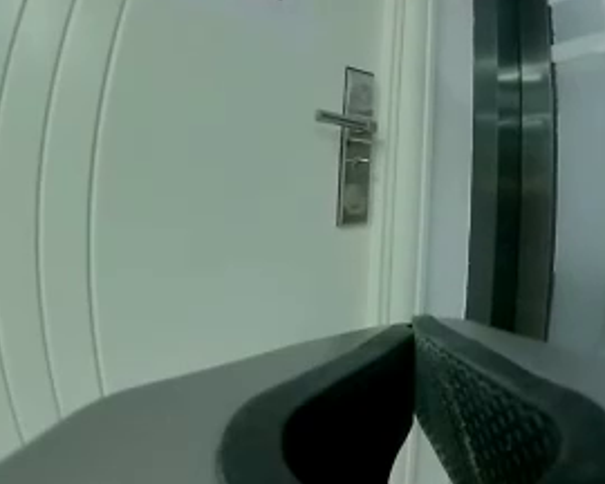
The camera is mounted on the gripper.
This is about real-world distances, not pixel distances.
> Calculate the distance from the point at (478, 404) to the point at (366, 180).
65.7 centimeters
> From where the camera sits, does the point at (601, 84) lie nearer than the point at (545, 88)? Reply YES or NO.
YES
> Is the distance from the camera to the point at (278, 287) greater than the distance to the point at (478, 404)? Reply YES or NO.
YES
> In this photo, does the point at (532, 79) lie less than 56 centimeters from the point the shot was taken from? Reply YES or NO.
NO
